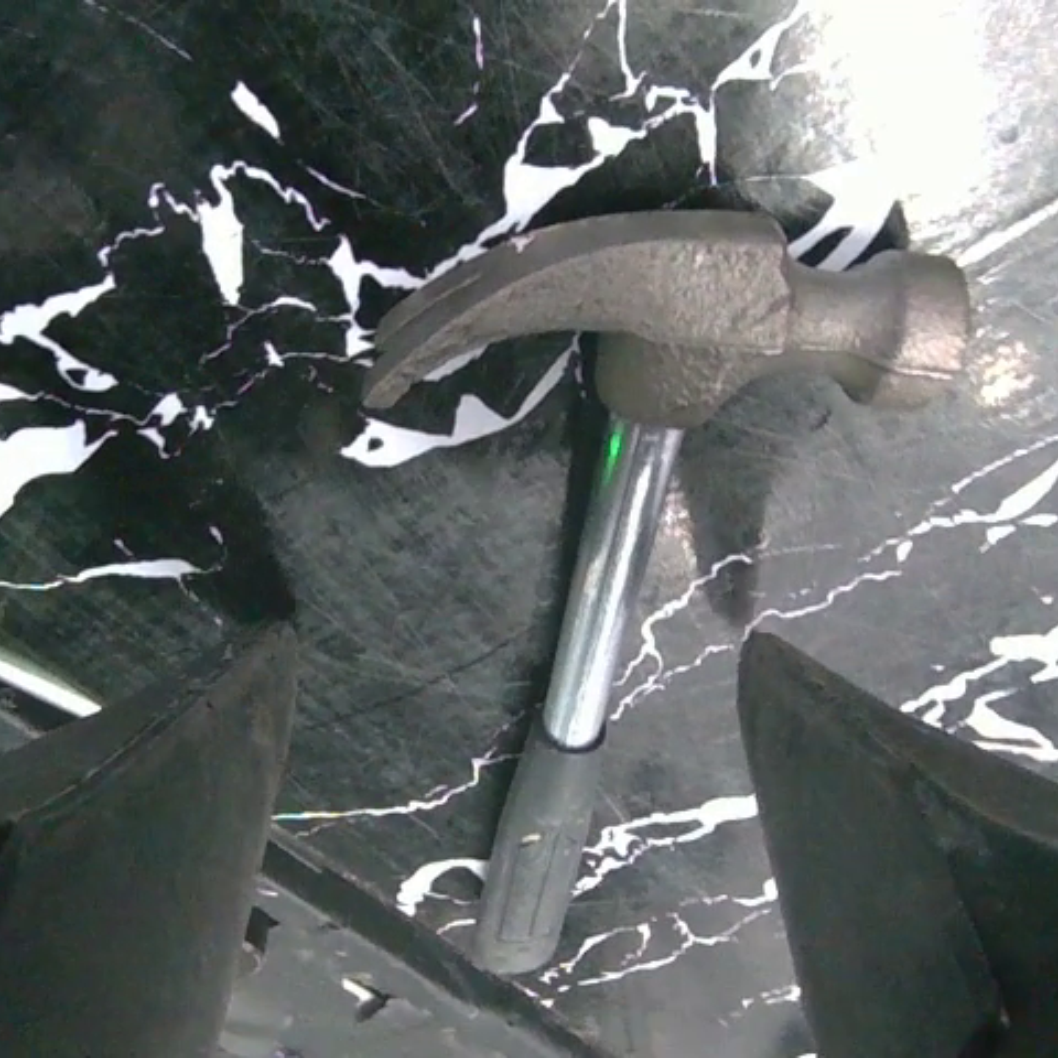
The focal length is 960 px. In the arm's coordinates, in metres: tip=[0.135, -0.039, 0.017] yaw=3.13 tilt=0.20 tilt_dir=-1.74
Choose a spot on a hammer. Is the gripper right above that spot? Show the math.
Hammer: pixel (682, 285)
Where the gripper would land: (509, 629)
Gap right in the picture ≈ 0.018 m
Gap up in the picture ≈ 0.066 m
Picture right, in the arm's axes = (cos(yaw), sin(yaw)) = (cos(3.13), sin(3.13)) = (-1.000, 0.012)
Picture up, in the arm's axes = (-sin(yaw), cos(yaw)) = (-0.012, -1.000)
Move = gap right × picture right + gap up × picture up = 0.018 × (-1.000, 0.012) + 0.066 × (-0.012, -1.000) = (-0.019, -0.066) m
Target = tip + move = (0.135, -0.039) + (-0.019, -0.066) = (0.116, -0.105) m
Distance to move = √((-0.019)² + (-0.066)²) = 0.069 m
Lined up (within 0.02 m)? 0.069 ≥ 0.02, so no
